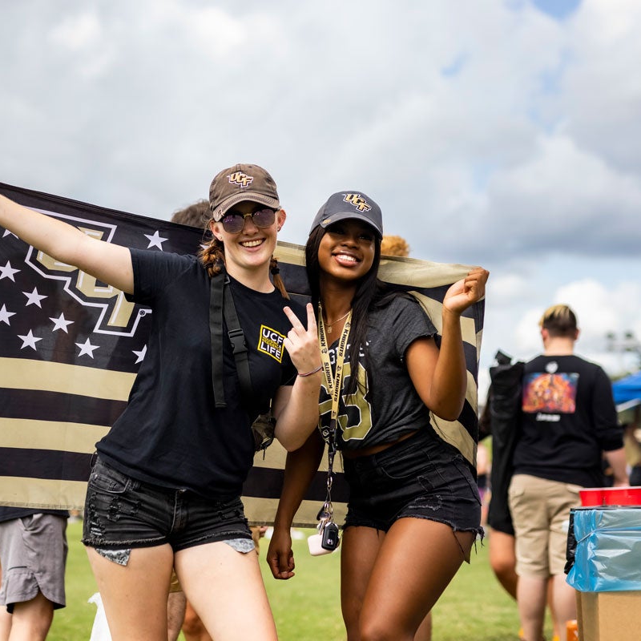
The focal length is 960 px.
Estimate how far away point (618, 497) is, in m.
4.168
